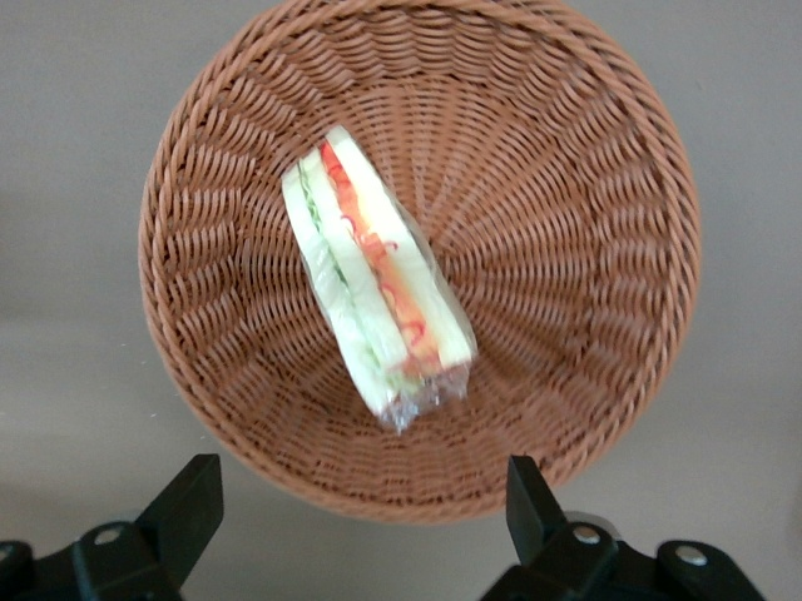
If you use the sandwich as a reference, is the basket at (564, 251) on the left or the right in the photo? Right.
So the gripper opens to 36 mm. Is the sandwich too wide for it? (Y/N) Y.
